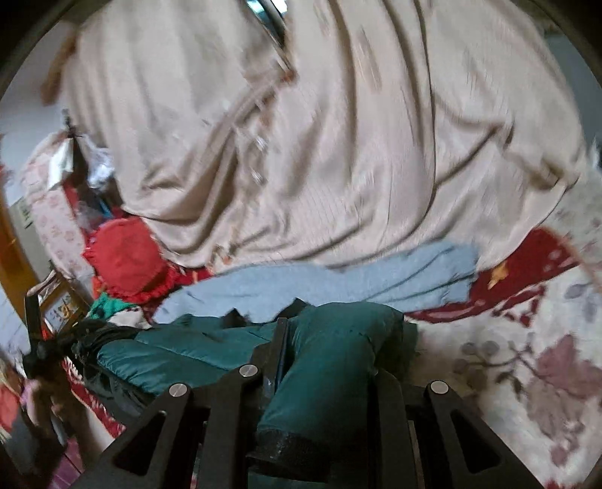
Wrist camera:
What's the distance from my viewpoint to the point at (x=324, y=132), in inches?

Approx. 17.7in.

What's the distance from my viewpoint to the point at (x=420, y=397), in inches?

Approx. 2.7in.

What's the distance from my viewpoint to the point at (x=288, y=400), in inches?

Approx. 2.6in.

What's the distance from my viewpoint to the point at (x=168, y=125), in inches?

Approx. 26.5in.

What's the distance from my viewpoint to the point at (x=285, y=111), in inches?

Approx. 18.2in.

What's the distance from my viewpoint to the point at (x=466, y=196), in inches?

Approx. 13.0in.

